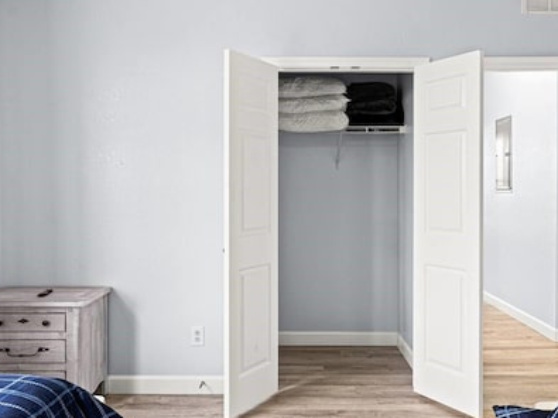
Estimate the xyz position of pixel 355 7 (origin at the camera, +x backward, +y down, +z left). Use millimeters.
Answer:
(-3914, -1254, -474)

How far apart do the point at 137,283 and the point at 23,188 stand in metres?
0.91

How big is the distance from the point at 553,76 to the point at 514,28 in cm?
185

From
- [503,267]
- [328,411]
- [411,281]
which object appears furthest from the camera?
[503,267]

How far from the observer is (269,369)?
392cm

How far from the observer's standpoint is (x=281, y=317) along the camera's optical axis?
210 inches

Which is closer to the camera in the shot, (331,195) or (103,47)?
(103,47)

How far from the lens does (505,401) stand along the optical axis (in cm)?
376

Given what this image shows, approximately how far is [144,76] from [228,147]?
0.88 meters

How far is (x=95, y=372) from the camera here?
3855mm

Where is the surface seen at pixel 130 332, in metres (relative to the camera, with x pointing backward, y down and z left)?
(-4.09, 0.76, 0.91)

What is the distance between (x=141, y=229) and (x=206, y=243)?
41cm

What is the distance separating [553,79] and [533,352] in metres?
2.37

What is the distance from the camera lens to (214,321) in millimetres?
4052

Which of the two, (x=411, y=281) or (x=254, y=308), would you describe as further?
(x=411, y=281)

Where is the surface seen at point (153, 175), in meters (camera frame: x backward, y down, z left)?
(-4.04, -0.21, 0.77)

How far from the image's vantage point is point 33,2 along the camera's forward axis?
13.3 ft

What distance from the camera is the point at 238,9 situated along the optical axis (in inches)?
156

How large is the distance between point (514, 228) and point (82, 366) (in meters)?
4.35

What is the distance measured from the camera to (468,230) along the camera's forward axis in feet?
11.7

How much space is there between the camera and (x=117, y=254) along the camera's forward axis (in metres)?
4.08

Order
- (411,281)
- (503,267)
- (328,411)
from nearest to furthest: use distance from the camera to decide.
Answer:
(328,411), (411,281), (503,267)
